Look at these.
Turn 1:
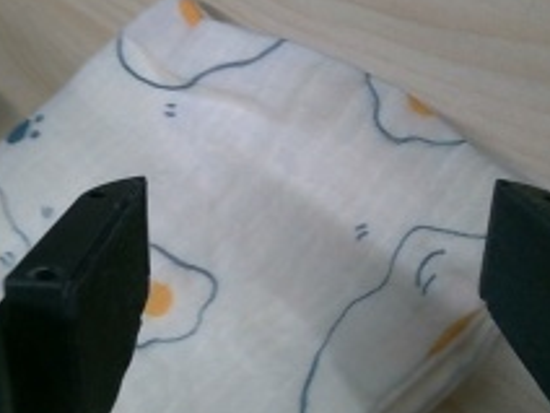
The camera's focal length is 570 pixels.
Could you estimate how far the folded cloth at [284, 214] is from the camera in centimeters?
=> About 15.5 centimeters
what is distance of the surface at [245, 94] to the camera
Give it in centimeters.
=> About 16.6 centimeters
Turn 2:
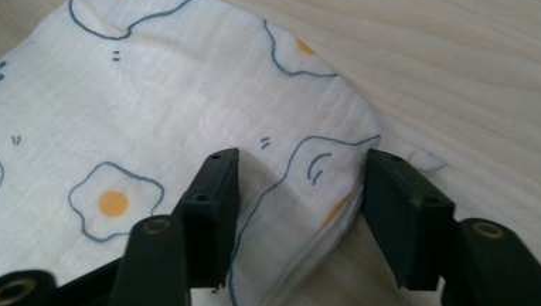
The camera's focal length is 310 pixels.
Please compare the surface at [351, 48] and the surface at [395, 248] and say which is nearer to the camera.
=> The surface at [395, 248]
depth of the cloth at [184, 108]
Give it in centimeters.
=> About 9.8 centimeters
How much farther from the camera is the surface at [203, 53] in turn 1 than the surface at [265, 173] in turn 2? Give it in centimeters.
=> 8.5 centimeters
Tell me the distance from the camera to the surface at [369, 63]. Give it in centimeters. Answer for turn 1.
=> About 17.5 centimeters
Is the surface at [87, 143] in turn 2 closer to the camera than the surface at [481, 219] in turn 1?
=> Yes
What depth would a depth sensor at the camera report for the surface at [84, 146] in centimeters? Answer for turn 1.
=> About 18.0 centimeters
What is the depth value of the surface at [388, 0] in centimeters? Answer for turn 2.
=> About 13.3 centimeters
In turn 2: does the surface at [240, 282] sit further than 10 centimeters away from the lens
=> No
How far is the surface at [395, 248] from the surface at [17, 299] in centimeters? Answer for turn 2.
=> About 7.5 centimeters
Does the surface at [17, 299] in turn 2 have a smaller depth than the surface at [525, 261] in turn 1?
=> Yes
